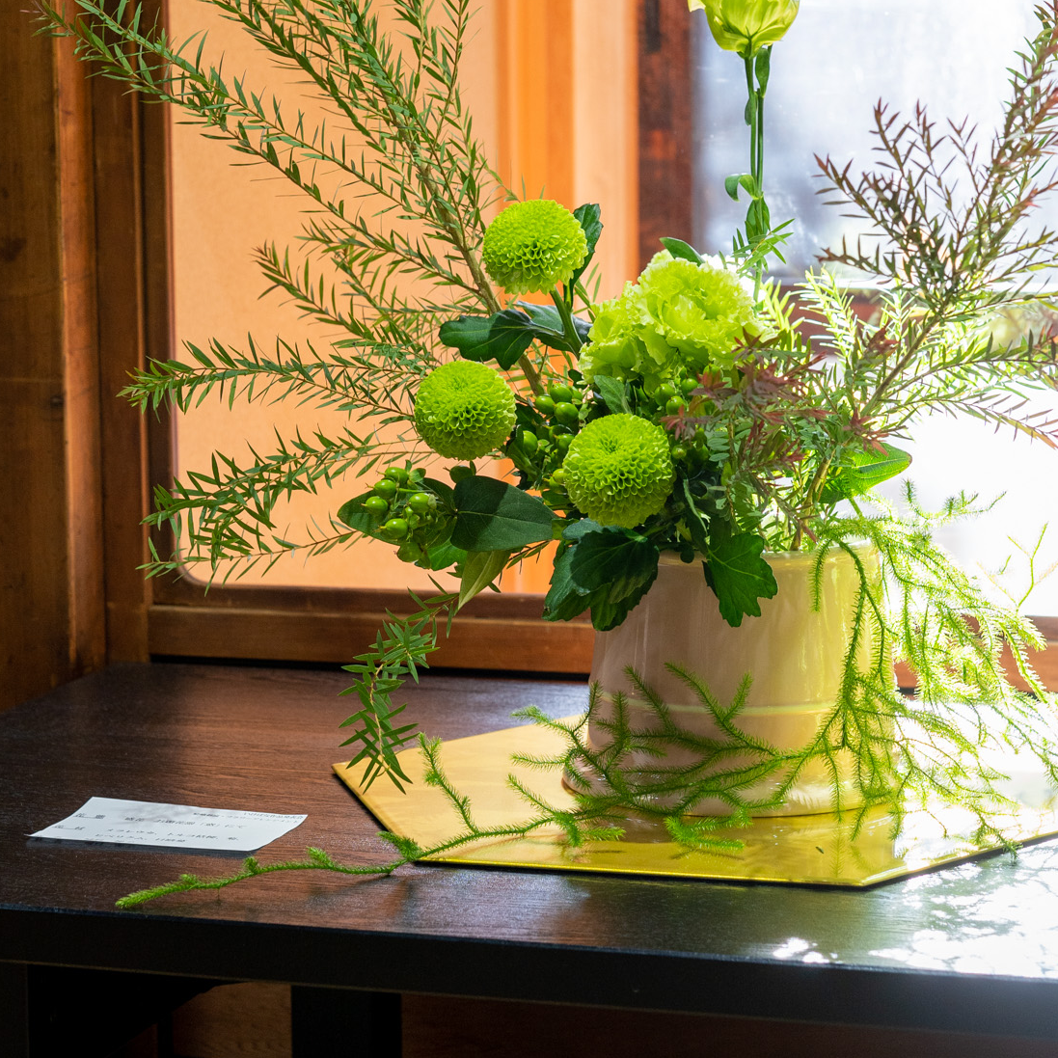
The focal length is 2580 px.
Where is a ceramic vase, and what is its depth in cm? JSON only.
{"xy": [723, 663], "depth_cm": 134.1}
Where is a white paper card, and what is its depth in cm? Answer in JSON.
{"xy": [170, 827], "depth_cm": 137.7}
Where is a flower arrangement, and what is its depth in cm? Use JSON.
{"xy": [500, 273], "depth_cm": 131.7}
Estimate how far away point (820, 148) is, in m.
1.865
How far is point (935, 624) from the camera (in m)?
1.369
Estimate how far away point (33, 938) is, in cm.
127.7
